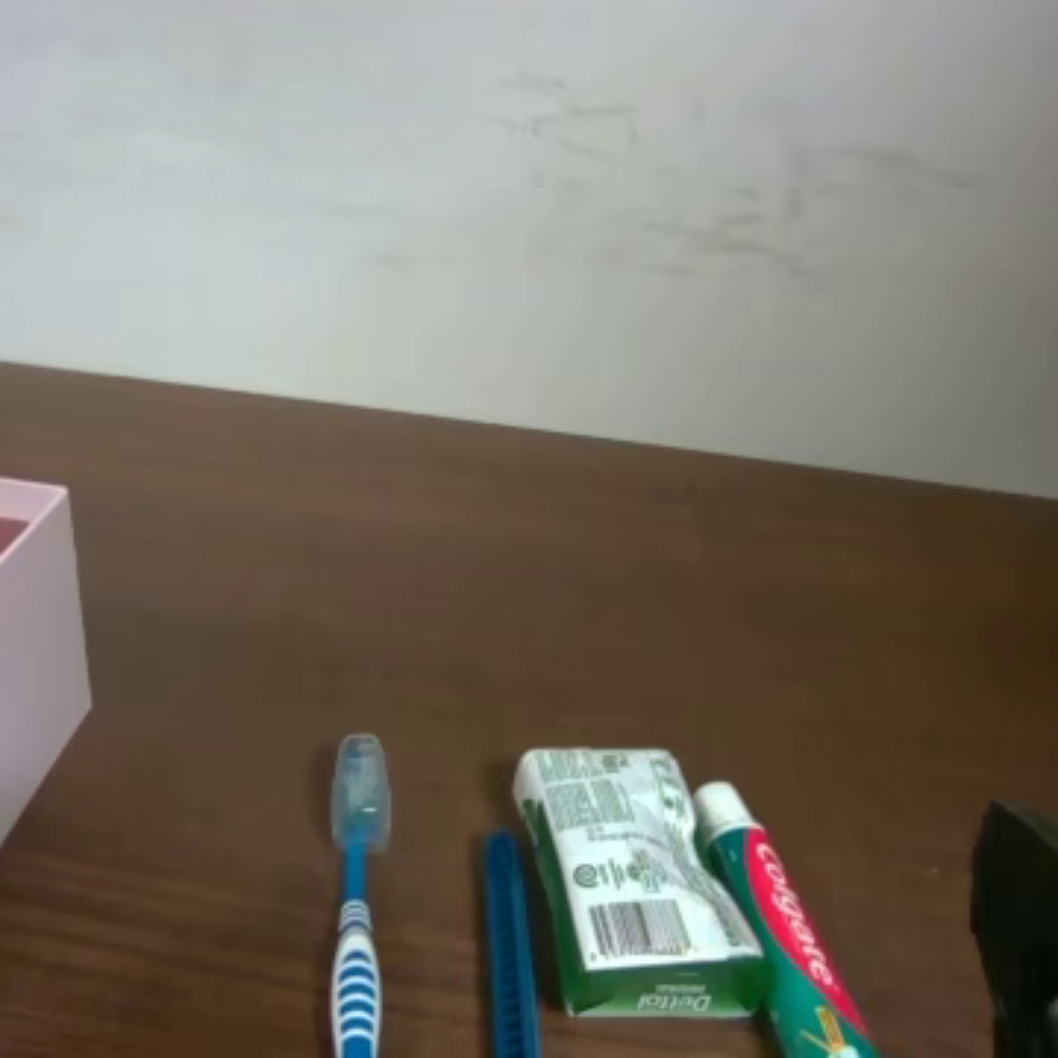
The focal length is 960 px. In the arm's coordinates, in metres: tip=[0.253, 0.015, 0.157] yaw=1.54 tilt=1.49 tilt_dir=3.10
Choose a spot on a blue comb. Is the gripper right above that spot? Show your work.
Blue comb: at (512, 950)
Going straight down, the gripper lands: below the picture
Error right in the picture: about 0.037 m
Error up in the picture: about 0.112 m
Picture right, in the arm's axes = (cos(yaw), sin(yaw)) = (cos(1.54), sin(1.54)) = (0.031, 1.000)
Picture up, in the arm's axes = (-sin(yaw), cos(yaw)) = (-1.000, 0.031)
Move = error right * picture right + error up * picture up = 0.037 * (0.031, 1.000) + 0.112 * (-1.000, 0.031) = (-0.111, 0.040) m
Goal = tip + move = (0.253, 0.015) + (-0.111, 0.040) = (0.142, 0.055) m
Distance to move = sqrt((-0.111)^2 + 0.040^2) = 0.118 m
Lined up (within 0.02 m)? 0.118 >= 0.02, so no
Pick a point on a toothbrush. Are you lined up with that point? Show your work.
Toothbrush: at (362, 792)
Going straight down, the gripper lands: below the picture
Error right in the picture: about -0.010 m
Error up in the picture: about 0.159 m
Picture right, in the arm's axes = (cos(yaw), sin(yaw)) = (cos(1.54), sin(1.54)) = (0.031, 1.000)
Picture up, in the arm's axes = (-sin(yaw), cos(yaw)) = (-1.000, 0.031)
Move = error right * picture right + error up * picture up = -0.010 * (0.031, 1.000) + 0.159 * (-1.000, 0.031) = (-0.159, -0.005) m
Goal = tip + move = (0.253, 0.015) + (-0.159, -0.005) = (0.094, 0.010) m
Distance to move = sqrt((-0.159)^2 + (-0.005)^2) = 0.159 m
Lined up (within 0.02 m)? 0.159 >= 0.02, so no
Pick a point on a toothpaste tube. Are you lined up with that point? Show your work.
Toothpaste tube: at (812, 1003)
Going straight down, the gripper lands: below the picture
Error right in the picture: about 0.115 m
Error up in the picture: about 0.095 m
Picture right, in the arm's axes = (cos(yaw), sin(yaw)) = (cos(1.54), sin(1.54)) = (0.031, 1.000)
Picture up, in the arm's axes = (-sin(yaw), cos(yaw)) = (-1.000, 0.031)
Move = error right * picture right + error up * picture up = 0.115 * (0.031, 1.000) + 0.095 * (-1.000, 0.031) = (-0.091, 0.118) m
Goal = tip + move = (0.253, 0.015) + (-0.091, 0.118) = (0.162, 0.133) m
Distance to move = sqrt((-0.091)^2 + 0.118^2) = 0.149 m
Lined up (within 0.02 m)? 0.149 >= 0.02, so no
